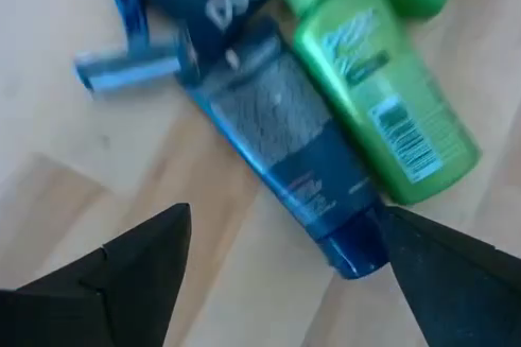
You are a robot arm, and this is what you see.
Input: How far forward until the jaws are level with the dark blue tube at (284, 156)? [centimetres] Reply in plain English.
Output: In the gripper's forward direction, the gap from the tips to the dark blue tube at (284, 156) measures 2.3 cm.
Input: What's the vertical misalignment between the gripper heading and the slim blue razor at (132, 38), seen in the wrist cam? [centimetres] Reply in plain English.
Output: Relative to where the jaws point in the wrist view, the slim blue razor at (132, 38) is 5.4 cm up.
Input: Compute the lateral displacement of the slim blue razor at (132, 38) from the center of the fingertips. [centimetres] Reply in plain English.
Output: Laterally, the slim blue razor at (132, 38) lies away from the gripper tips by 5.7 cm to the left.
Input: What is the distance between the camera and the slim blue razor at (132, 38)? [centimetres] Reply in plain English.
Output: The range from the camera to the slim blue razor at (132, 38) is 12.9 cm.
